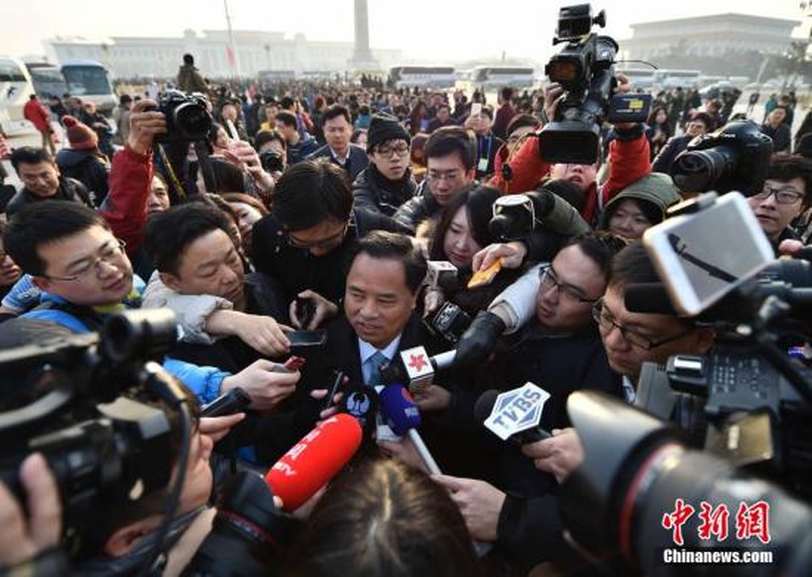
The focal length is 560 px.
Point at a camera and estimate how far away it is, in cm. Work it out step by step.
Position in the image: (725, 160)
Opposite edges: (672, 176), (771, 146)
Apparent size = √((771 - 672)² + (176 - 146)²) = 103 px
Real size ≈ 20.6 cm
Distance = focal length · real size / apparent size = 560 · 20.6 / 103 = 112.0 cm
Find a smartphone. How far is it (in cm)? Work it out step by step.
Position in the image: (707, 253)
Opposite edges: (662, 279), (758, 223)
Apparent size = √((758 - 662)² + (279 - 223)²) = 111 px
Real size ≈ 11.0 cm
Distance = focal length · real size / apparent size = 560 · 11.0 / 111 = 55.5 cm
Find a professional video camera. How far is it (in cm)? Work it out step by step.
Position in the image: (585, 90)
Opposite edges: (582, 163), (588, 5)
Apparent size = √((588 - 582)² + (163 - 5)²) = 158 px
Real size ≈ 35.5 cm
Distance = focal length · real size / apparent size = 560 · 35.5 / 158 = 125.8 cm
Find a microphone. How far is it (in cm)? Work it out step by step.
Position in the image: (315, 461)
Opposite edges: (278, 496), (356, 421)
Apparent size = √((356 - 278)² + (496 - 421)²) = 108 px
Real size ≈ 15.5 cm
Distance = focal length · real size / apparent size = 560 · 15.5 / 108 = 80.4 cm
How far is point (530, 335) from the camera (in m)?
1.171
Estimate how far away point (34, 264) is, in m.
1.146
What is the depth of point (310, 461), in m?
0.789
